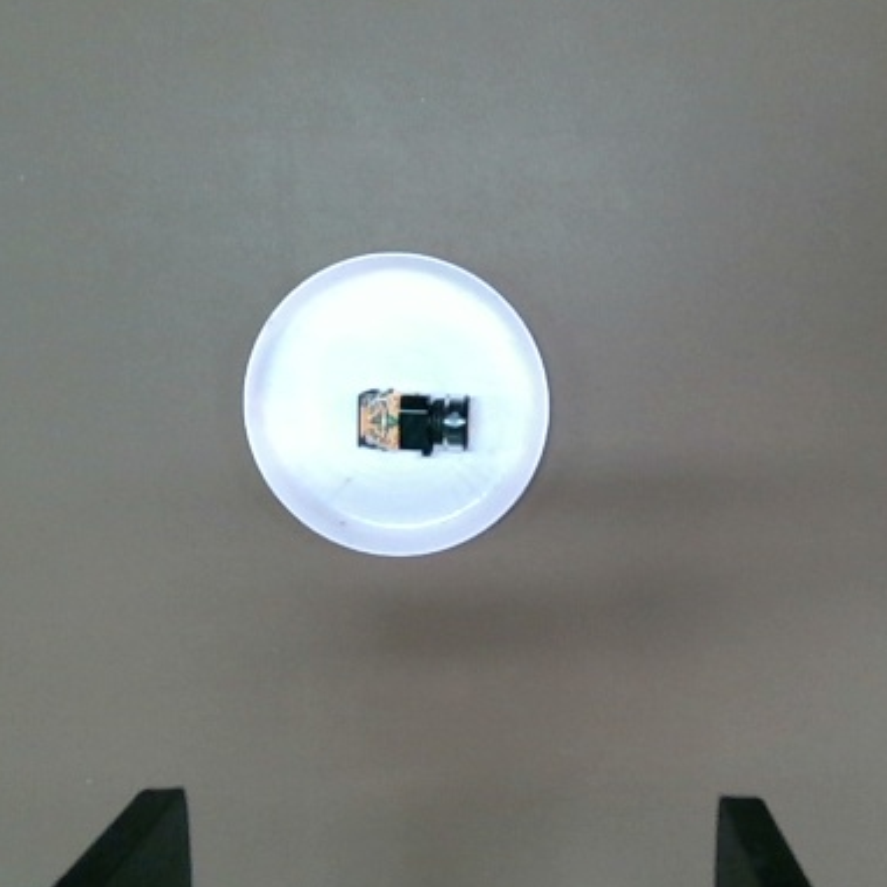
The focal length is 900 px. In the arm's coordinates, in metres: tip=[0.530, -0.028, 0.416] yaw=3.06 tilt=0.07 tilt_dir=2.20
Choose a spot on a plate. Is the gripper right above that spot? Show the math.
Plate: pixel (317, 487)
Spot straight below the gripper: (466, 475)
Offset right in the image: about -0.094 m
Offset up in the image: about -0.006 m
Image right, in the arm's axes = (cos(yaw), sin(yaw)) = (cos(3.06), sin(3.06)) = (-0.997, 0.082)
Image up, in the arm's axes = (-sin(yaw), cos(yaw)) = (-0.082, -0.997)
Move = offset right * image right + offset up * image up = -0.094 * (-0.997, 0.082) + (-0.006) * (-0.082, -0.997) = (0.094, -0.002) m
New position = tip + move = (0.530, -0.028) + (0.094, -0.002) = (0.624, -0.030) m
Length of the move = sqrt(0.094^2 + (-0.002)^2) = 0.094 m
Lined up (within 0.02 m)? 0.094 >= 0.02, so no
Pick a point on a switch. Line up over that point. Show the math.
Switch: pixel (413, 424)
Spot straight below the gripper: (466, 475)
Offset right in the image: about -0.032 m
Offset up in the image: about 0.035 m
Image right, in the arm's axes = (cos(yaw), sin(yaw)) = (cos(3.06), sin(3.06)) = (-0.997, 0.082)
Image up, in the arm's axes = (-sin(yaw), cos(yaw)) = (-0.082, -0.997)
Move = offset right * image right + offset up * image up = -0.032 * (-0.997, 0.082) + 0.035 * (-0.082, -0.997) = (0.029, -0.038) m
New position = tip + move = (0.530, -0.028) + (0.029, -0.038) = (0.559, -0.066) m
Length of the move = sqrt(0.029^2 + (-0.038)^2) = 0.048 m
Lined up before moving (within 0.02 m)? 0.048 >= 0.02, so no
